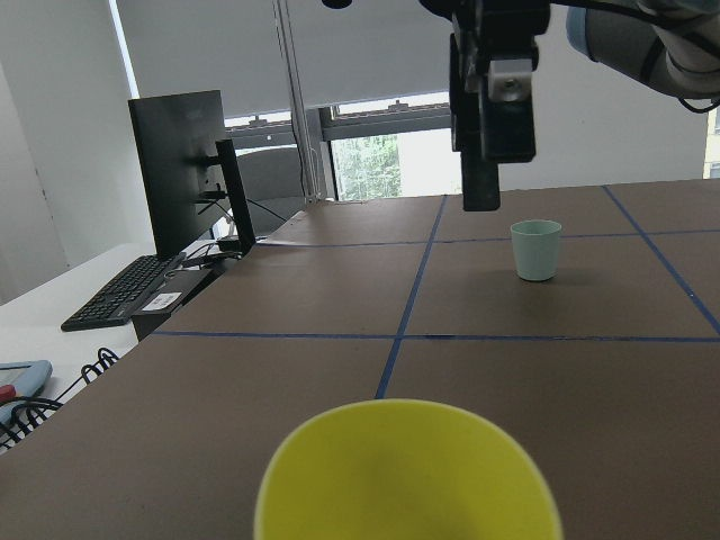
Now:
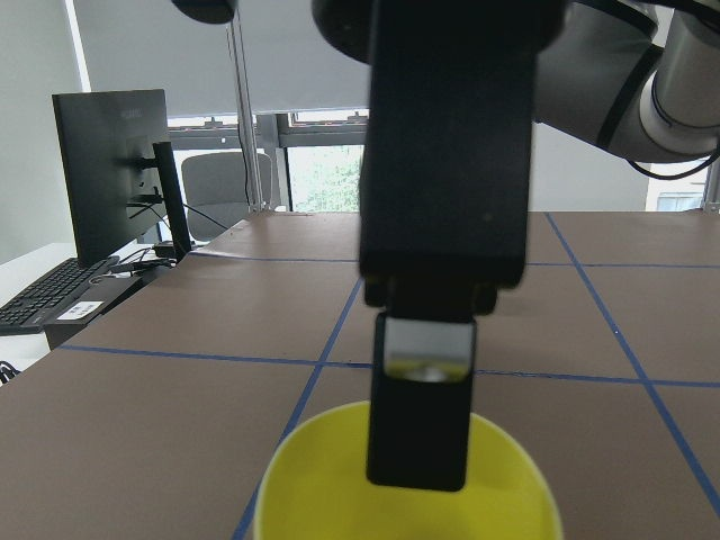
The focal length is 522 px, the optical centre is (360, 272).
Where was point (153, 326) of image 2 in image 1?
[234, 311]
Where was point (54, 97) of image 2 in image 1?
[130, 102]
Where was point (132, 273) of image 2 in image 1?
[201, 267]
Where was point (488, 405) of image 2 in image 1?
[569, 368]
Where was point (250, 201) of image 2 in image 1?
[305, 193]
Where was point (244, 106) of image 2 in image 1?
[296, 99]
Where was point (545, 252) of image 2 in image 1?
[607, 224]
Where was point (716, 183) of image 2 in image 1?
out of view
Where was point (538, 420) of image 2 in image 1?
[621, 379]
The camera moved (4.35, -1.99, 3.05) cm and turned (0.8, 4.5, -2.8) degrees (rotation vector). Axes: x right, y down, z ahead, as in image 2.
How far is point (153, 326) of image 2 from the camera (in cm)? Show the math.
Same point in image 1: (234, 311)
Lens distortion: small
With the camera's turn undone = (234, 311) rotated by (-0.8, -4.5, 2.8) degrees = (188, 312)
Disparity in x = 188 - 153 = 35 px
Pixels from centre = 188 - 360 = -172 px
Depth = (focal length * move right - pixels from centre * move ahead) / disparity = (522 * 4.35 - (-172) * 3.05) / 35 = (2270.7 - (-524.6)) / 35 = 2795.3 / 35 = 79.9 cm
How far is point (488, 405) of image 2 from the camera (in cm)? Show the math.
Same point in image 1: (569, 368)
Lens distortion: small
With the camera's turn undone = (569, 368) rotated by (-0.8, -4.5, 2.8) degrees = (518, 382)
Disparity in x = 518 - 488 = 30 px
Pixels from centre = 518 - 360 = 158 px
Depth = (focal length * move right - pixels from centre * move ahead) / disparity = (522 * 4.35 - 158 * 3.05) / 30 = (2270.7 - 481.9) / 30 = 1788.8 / 30 = 59.6 cm
